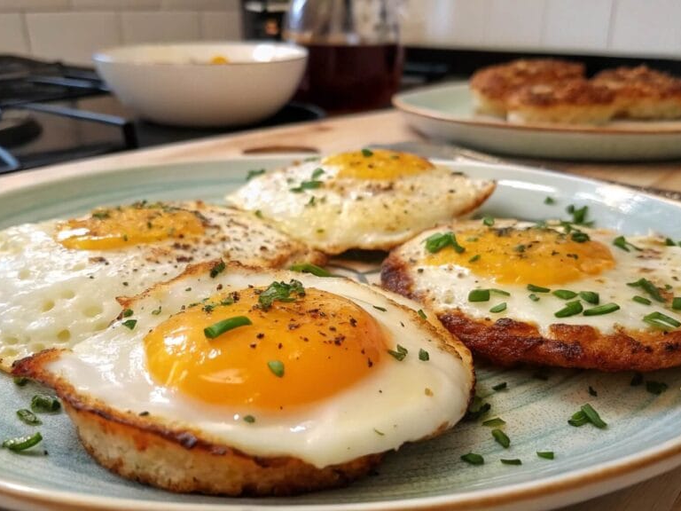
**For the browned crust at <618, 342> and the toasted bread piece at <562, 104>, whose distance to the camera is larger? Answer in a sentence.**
Of the browned crust at <618, 342> and the toasted bread piece at <562, 104>, the more distant from the viewpoint is the toasted bread piece.

